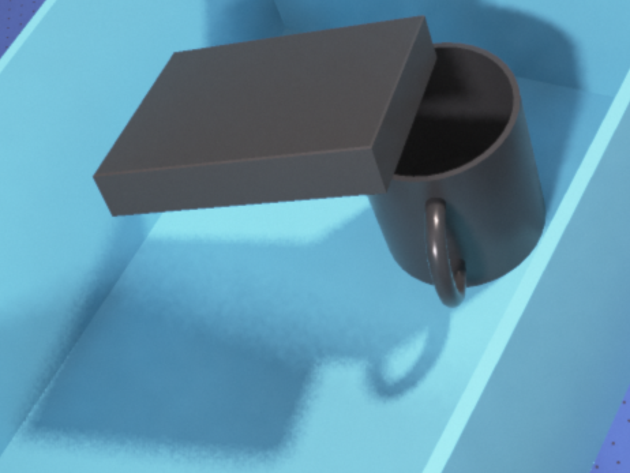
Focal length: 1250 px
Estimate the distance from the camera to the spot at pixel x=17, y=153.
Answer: 632 mm
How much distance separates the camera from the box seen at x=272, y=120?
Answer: 578 mm
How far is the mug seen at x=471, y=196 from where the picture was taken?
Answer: 603 mm
